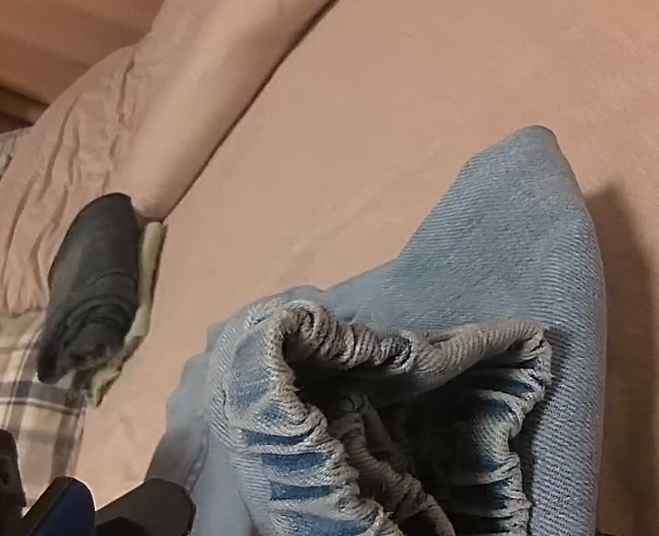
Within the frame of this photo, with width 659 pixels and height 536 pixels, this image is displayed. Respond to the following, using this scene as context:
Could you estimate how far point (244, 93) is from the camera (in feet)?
1.641

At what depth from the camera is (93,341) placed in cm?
53.5

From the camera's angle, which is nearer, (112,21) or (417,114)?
(417,114)

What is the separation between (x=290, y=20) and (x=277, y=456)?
0.446 m

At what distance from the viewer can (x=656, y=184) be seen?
0.127 metres

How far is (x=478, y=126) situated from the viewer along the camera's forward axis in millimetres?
206

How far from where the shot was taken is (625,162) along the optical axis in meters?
0.139

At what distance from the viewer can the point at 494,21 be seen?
0.222 metres

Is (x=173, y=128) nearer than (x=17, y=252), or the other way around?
(x=173, y=128)

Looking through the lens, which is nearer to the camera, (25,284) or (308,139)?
(308,139)

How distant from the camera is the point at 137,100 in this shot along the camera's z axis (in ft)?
3.082

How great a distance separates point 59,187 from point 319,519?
3.311ft

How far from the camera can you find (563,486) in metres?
0.081

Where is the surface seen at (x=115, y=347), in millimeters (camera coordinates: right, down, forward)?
(-243, 87, 541)

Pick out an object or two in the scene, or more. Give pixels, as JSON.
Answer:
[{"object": "elastic waistband", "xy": [391, 511]}]

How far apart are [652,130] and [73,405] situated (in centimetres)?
76.0

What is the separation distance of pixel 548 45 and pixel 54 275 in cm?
63.2

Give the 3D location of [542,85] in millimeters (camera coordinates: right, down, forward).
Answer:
(84, -73, 182)
